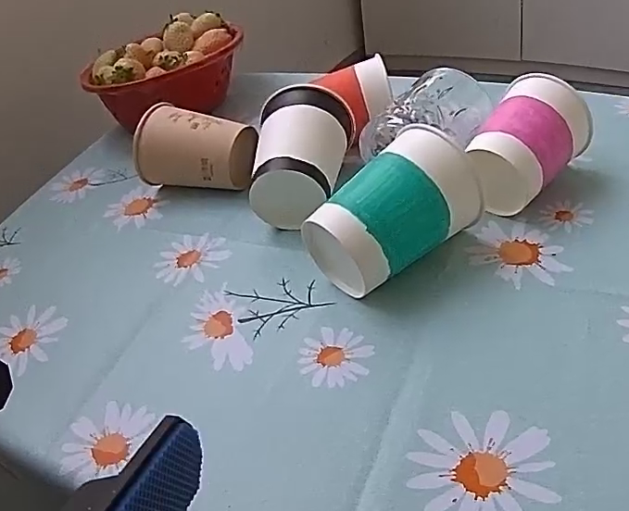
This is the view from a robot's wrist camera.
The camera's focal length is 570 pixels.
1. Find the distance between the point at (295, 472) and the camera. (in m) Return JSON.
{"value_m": 0.25}
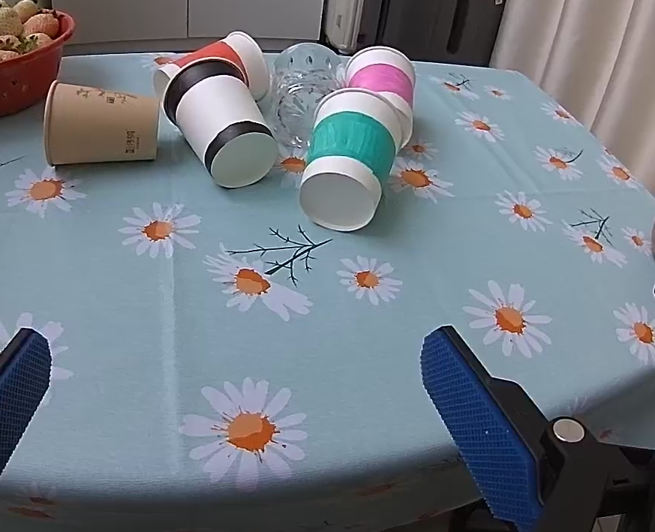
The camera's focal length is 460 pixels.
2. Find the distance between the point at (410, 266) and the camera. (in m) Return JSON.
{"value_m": 0.32}
